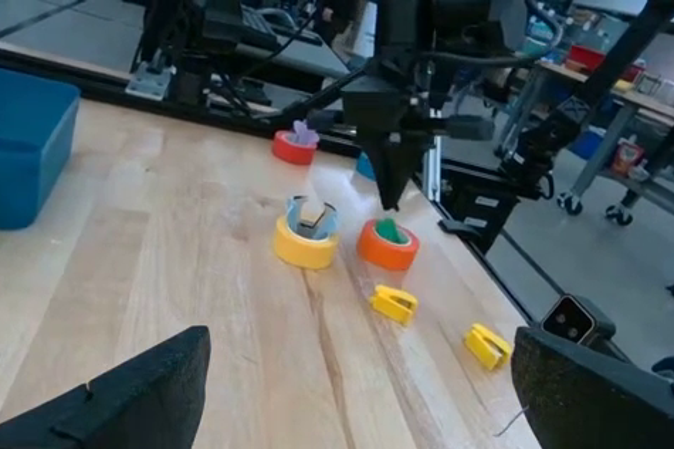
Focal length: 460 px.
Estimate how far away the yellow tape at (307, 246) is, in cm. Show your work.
Physical size: about 5.9 cm
Opposite edges: (274, 235), (334, 256)
Size in the image = sqrt((334 - 274)^2 + (256 - 235)^2) = 64 px
Distance = focal length * physical size / size in the image = 460 * 5.9 / 64 = 42.4 cm
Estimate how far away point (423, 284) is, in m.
0.465
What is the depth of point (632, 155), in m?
3.424
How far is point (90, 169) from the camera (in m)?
0.465
